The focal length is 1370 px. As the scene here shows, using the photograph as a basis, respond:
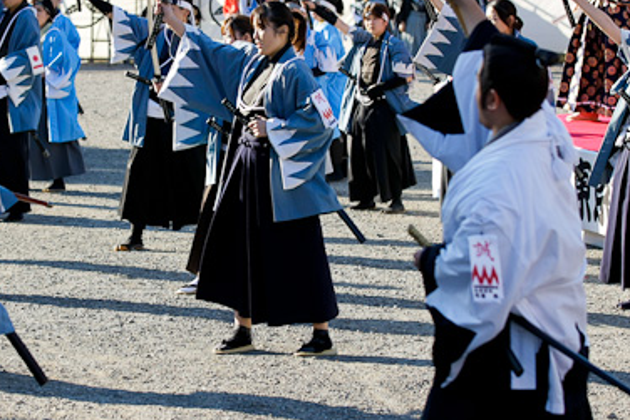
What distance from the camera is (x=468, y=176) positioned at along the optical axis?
3.40 meters

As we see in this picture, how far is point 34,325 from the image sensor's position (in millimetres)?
7361

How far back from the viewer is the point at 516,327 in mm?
3446

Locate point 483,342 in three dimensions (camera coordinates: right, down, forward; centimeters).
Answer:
(40, 32, 334)

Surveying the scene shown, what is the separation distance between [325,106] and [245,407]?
156 cm

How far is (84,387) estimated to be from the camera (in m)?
6.21

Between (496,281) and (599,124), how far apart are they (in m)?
8.41

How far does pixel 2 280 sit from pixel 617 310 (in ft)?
12.2

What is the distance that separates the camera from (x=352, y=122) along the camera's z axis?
38.1ft

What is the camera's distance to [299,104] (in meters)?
6.59

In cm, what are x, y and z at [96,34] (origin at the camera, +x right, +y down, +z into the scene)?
(-420, -339, 2611)

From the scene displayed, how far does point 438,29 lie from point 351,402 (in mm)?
1681

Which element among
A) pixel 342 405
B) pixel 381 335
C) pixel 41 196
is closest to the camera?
pixel 342 405

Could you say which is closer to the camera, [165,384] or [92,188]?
[165,384]

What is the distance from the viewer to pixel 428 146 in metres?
3.85

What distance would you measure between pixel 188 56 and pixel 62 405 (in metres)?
2.27

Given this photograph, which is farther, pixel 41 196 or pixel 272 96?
pixel 41 196

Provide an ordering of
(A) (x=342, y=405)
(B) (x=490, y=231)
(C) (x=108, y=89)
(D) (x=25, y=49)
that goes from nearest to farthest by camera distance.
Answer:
1. (B) (x=490, y=231)
2. (A) (x=342, y=405)
3. (D) (x=25, y=49)
4. (C) (x=108, y=89)

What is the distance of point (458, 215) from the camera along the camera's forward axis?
3.38 meters

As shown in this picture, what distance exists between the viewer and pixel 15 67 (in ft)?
32.8

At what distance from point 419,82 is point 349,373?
1530 centimetres

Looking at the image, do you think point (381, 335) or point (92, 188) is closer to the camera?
point (381, 335)

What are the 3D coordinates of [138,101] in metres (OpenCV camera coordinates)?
(-1.27, -0.78, 9.79)
